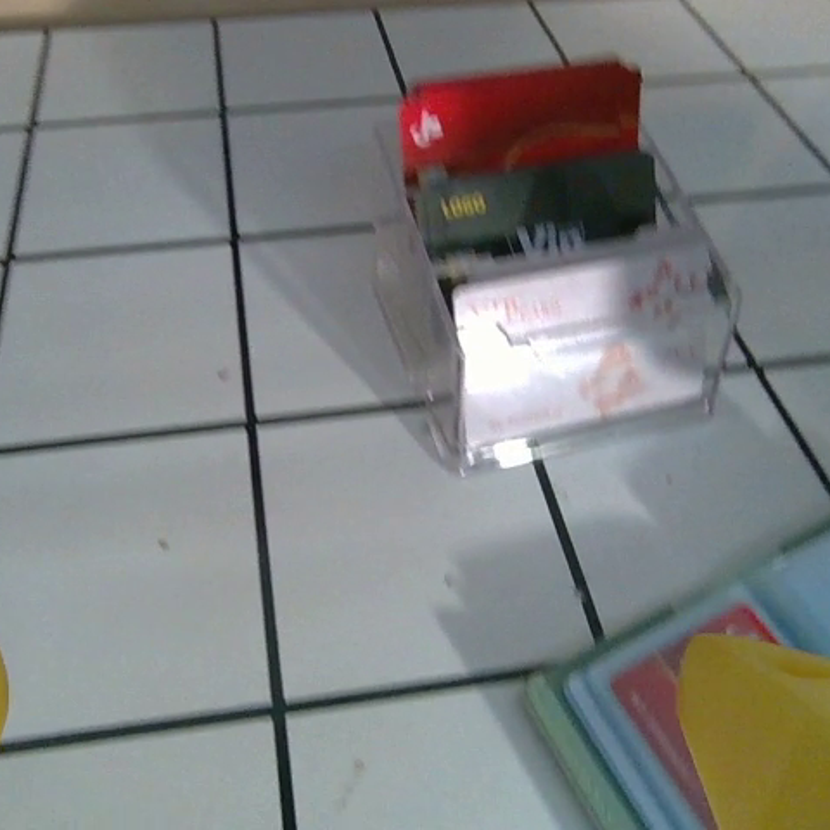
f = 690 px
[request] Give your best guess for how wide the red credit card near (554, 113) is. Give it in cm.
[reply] 3.2
